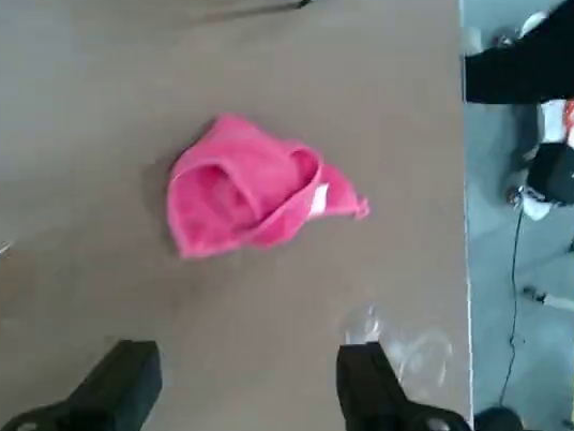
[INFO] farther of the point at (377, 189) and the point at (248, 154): The point at (377, 189).
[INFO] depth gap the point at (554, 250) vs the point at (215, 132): 184.0 centimeters.
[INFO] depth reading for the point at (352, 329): 49.7 centimeters.
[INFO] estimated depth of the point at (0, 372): 30.9 centimeters.
